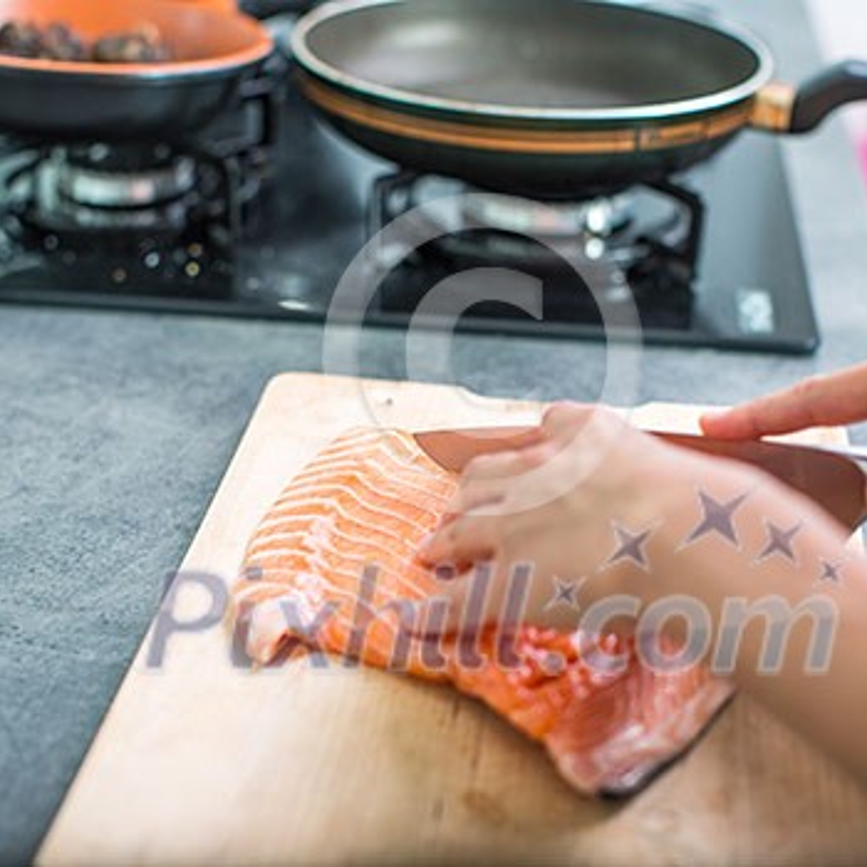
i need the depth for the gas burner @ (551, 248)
~53.1 inches
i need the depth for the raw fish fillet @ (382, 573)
~40.4 inches
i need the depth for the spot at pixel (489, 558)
~38.6 inches
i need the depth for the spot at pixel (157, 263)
~51.9 inches
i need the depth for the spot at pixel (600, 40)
~59.5 inches
